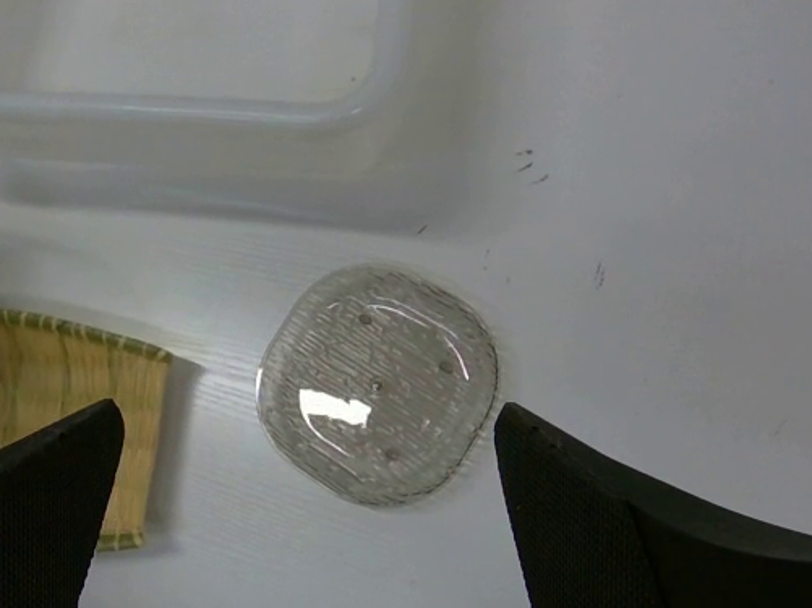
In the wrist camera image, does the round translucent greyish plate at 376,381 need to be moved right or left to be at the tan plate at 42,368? left
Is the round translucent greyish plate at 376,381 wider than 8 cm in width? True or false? true
